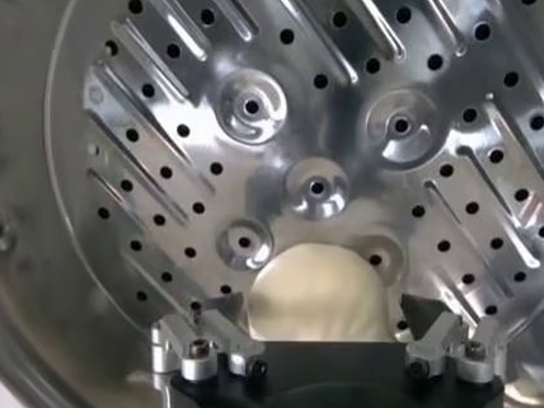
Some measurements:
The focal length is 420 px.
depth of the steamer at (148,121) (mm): 216
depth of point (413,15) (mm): 179
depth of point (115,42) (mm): 204
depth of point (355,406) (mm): 127
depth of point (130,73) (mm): 209
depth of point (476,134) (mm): 192
